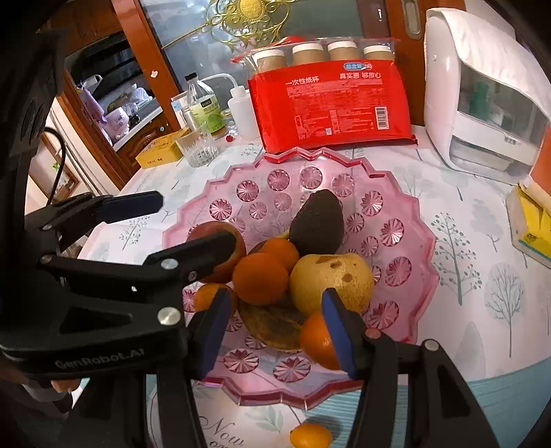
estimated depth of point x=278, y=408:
6.0 inches
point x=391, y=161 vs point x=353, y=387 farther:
point x=391, y=161
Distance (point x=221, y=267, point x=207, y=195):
4.6 inches
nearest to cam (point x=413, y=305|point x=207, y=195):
point x=413, y=305
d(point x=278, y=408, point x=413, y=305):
6.1 inches
